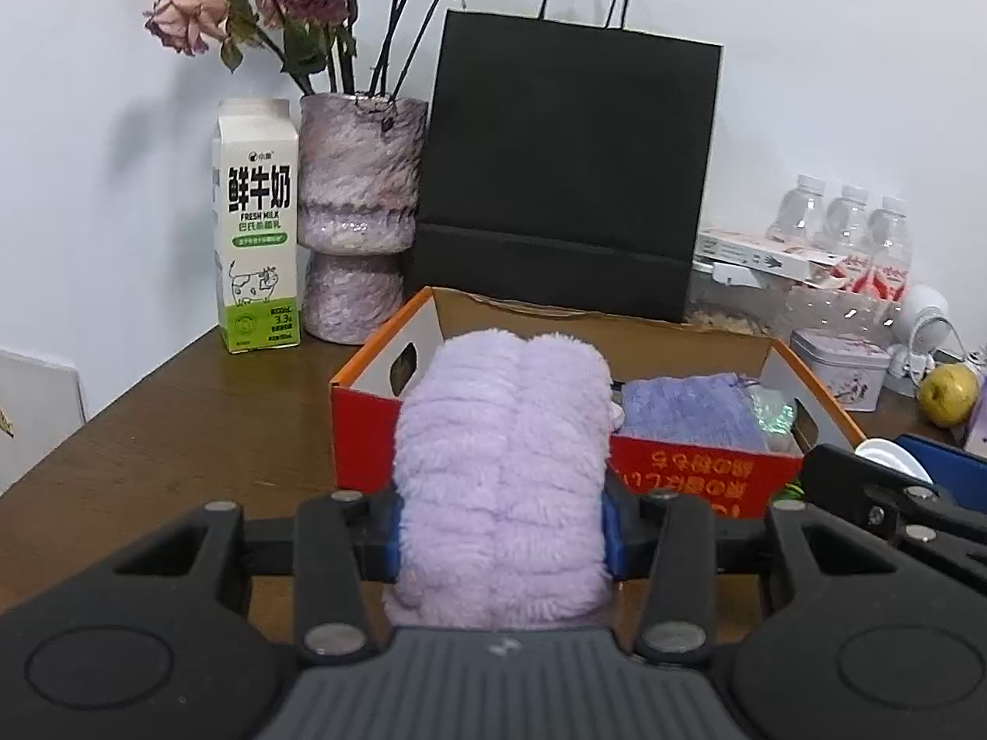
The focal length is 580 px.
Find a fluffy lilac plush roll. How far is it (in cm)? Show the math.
Pixel: (503, 428)
Edges: (395, 477), (603, 482)
Size in the image = sqrt((603 - 395)^2 + (482 - 477)^2) = 208 px
Real size: about 4.3 cm
Depth = focal length * real size / size in the image = 580 * 4.3 / 208 = 12.0 cm
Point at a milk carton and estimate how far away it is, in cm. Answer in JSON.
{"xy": [253, 144], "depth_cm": 45.2}
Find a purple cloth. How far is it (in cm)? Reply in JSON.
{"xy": [706, 411], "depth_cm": 37.2}
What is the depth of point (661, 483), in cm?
30.2
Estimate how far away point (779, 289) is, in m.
0.51
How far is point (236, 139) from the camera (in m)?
0.44
